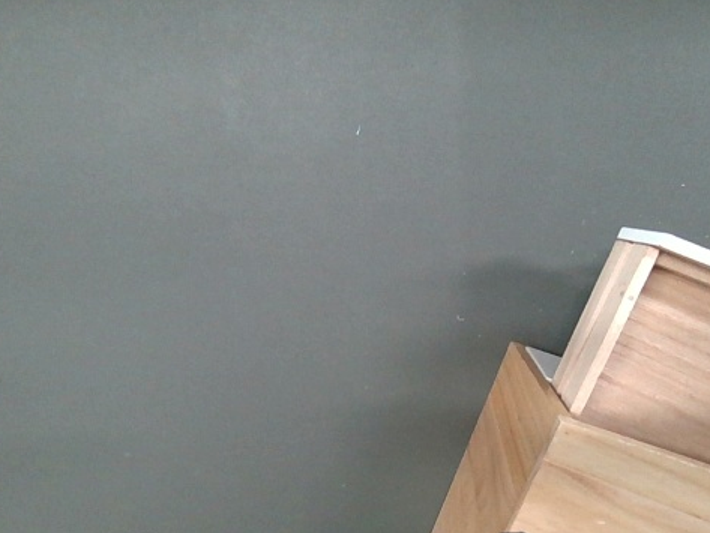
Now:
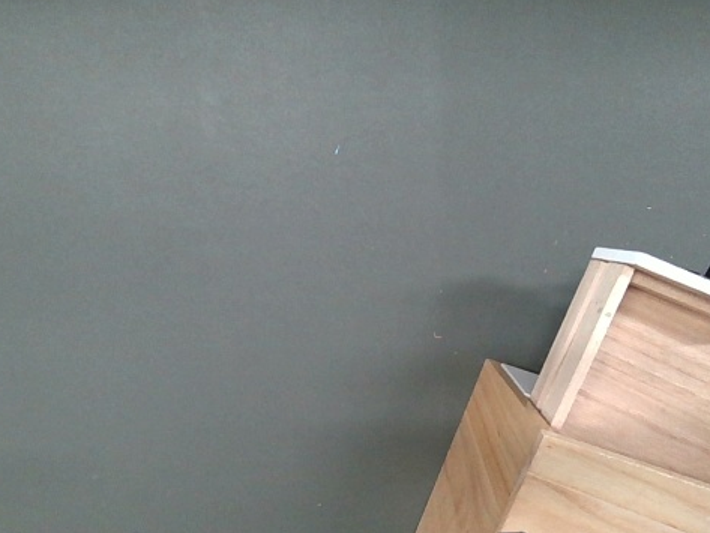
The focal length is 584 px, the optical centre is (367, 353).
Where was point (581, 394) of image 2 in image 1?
[604, 378]
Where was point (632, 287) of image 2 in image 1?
[659, 269]
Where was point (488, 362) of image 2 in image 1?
[512, 345]
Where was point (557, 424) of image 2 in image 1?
[576, 410]
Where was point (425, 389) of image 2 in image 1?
[448, 372]
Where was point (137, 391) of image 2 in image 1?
[165, 372]
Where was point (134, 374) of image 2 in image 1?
[162, 356]
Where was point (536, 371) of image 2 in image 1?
[560, 355]
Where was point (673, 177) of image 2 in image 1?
[709, 152]
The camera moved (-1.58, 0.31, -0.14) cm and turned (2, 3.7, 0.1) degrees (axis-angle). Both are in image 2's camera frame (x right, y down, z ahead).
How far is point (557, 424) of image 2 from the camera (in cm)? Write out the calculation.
Match in image 1: (576, 410)
Lens distortion: small
Corrected for the turn = (576, 410) rotated by (-2, -3.7, -0.1) degrees = (535, 429)
Parallax in x = 535 − 557 = -22 px
Pixels from centre = 535 − 367 = 168 px
Depth = (focal length × move right − pixels from centre × move ahead) ÷ parallax = (584 × (-1.58) − 168 × (-0.14)) ÷ (-22) = (-922.72 − (-23.52)) ÷ (-22) = -899.2 ÷ (-22) = 40.9 cm
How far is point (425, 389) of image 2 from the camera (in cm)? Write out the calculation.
Match in image 1: (448, 372)
Lens distortion: small
Corrected for the turn = (448, 372) rotated by (-2, -3.7, -0.1) degrees = (410, 392)
Parallax in x = 410 − 425 = -15 px
Pixels from centre = 410 − 367 = 43 px
Depth = (focal length × move right − pixels from centre × move ahead) ÷ parallax = (584 × (-1.58) − 43 × (-0.14)) ÷ (-15) = (-922.72 − (-6.02)) ÷ (-15) = -916.7 ÷ (-15) = 61.1 cm
